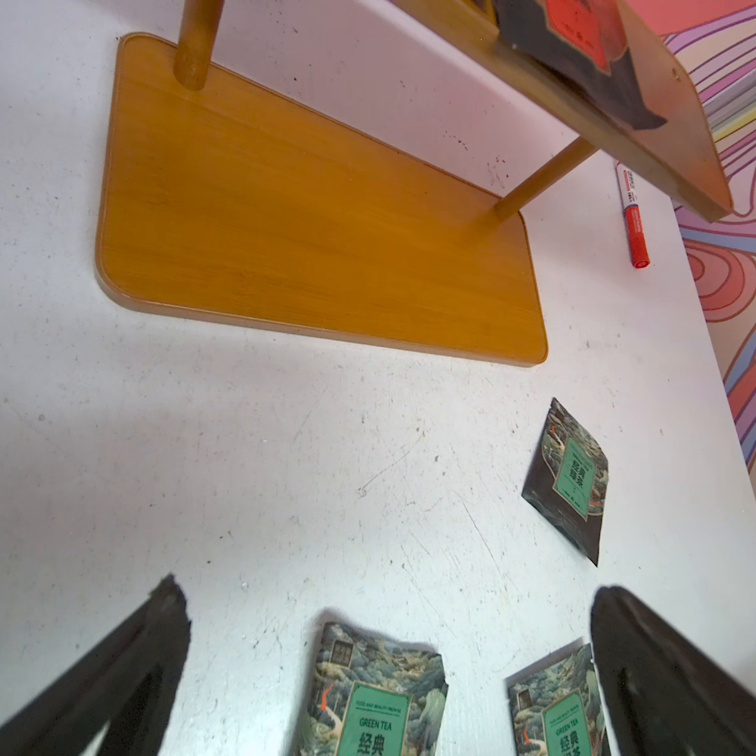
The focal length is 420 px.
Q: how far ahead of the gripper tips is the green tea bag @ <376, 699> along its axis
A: 4.4 centimeters
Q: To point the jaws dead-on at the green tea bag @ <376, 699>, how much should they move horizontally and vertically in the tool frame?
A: 0.6 centimeters left; 11.9 centimeters down
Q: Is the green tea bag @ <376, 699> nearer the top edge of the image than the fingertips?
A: no
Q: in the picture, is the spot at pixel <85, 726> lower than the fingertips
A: yes
